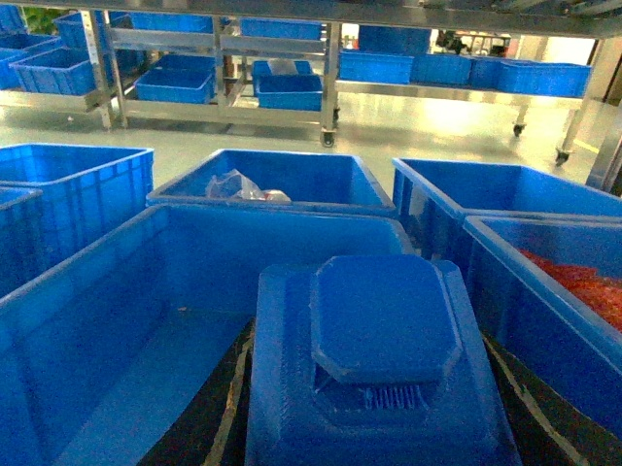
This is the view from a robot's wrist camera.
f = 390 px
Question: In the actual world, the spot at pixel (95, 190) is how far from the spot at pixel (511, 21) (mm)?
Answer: 878 mm

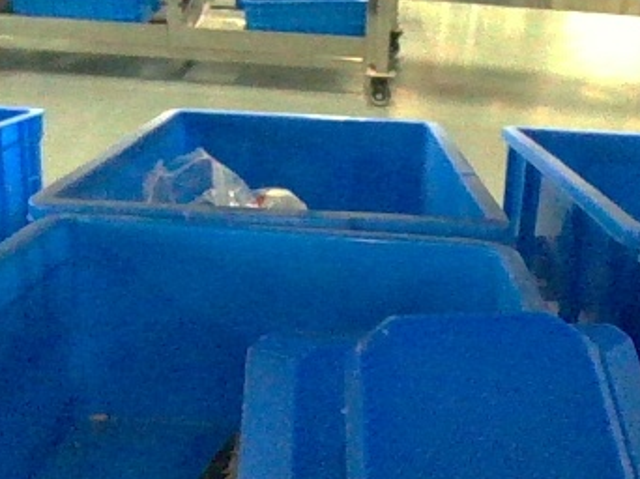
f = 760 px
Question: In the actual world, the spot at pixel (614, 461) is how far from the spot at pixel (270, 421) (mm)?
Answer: 33 mm

